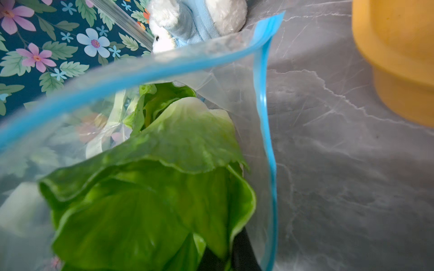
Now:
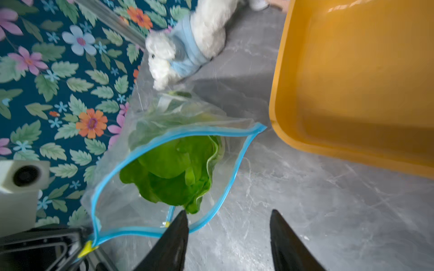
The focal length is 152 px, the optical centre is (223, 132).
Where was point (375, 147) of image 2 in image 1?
out of view
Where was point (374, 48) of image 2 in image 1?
out of view
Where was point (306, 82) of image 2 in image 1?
[398, 21]
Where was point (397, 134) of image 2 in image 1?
out of view
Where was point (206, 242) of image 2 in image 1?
out of view
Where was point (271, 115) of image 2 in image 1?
[362, 41]
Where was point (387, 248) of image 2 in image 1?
out of view
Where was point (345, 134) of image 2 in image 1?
out of view
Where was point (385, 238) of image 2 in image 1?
out of view
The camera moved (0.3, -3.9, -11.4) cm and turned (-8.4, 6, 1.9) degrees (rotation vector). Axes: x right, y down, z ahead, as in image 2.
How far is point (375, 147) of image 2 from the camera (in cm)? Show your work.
Match in image 1: out of view, so can't triangulate
Depth ≈ 18.2 cm
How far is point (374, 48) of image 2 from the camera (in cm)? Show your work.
Match in image 1: out of view, so can't triangulate
Depth ≈ 20.5 cm
